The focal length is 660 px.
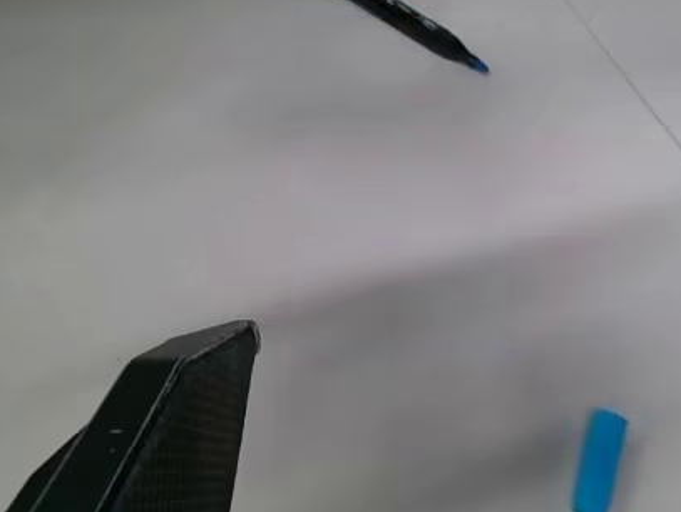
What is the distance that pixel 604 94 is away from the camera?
31.8 centimetres

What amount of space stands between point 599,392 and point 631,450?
22mm

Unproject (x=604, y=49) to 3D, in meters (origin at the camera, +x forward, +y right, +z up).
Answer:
(0.341, 0.137, 0.107)

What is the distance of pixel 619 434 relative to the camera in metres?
0.20

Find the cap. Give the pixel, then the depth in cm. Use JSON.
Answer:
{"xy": [599, 460], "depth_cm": 19.4}

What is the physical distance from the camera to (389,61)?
30.3 cm

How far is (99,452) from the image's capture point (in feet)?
0.21

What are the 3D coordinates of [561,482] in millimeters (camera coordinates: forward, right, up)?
(195, 68, -70)

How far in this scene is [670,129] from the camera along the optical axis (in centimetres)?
31.3

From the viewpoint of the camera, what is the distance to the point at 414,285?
0.755 feet

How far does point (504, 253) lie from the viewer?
24.7cm

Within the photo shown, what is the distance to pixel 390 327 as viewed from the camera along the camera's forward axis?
0.713 feet

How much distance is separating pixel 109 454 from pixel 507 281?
0.19m
